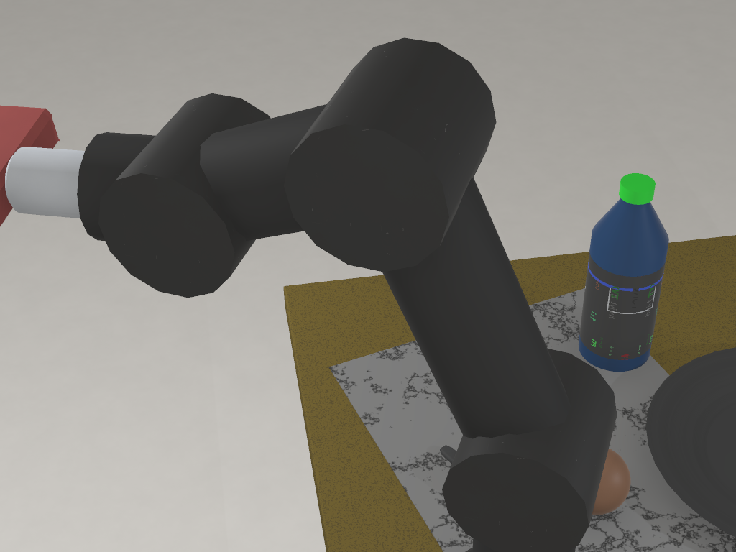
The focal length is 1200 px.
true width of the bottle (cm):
6.6
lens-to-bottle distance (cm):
107.3
